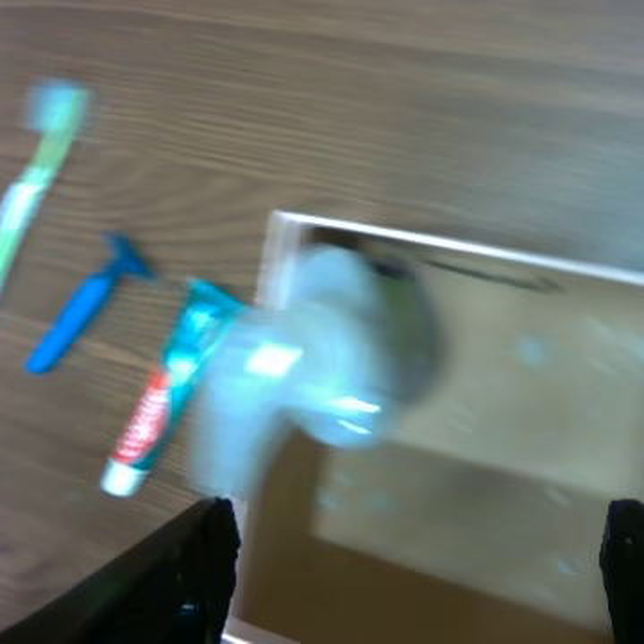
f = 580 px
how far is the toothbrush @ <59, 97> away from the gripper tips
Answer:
408 mm.
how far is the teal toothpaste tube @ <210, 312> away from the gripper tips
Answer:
289 mm.
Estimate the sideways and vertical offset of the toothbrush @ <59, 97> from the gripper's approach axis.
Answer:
Left by 233 mm, up by 47 mm.
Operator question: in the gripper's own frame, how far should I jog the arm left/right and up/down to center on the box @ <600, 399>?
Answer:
Right by 99 mm, down by 94 mm.
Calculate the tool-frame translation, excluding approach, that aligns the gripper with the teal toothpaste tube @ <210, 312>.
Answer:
Left by 123 mm, down by 72 mm.
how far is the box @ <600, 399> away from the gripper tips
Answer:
233 mm.
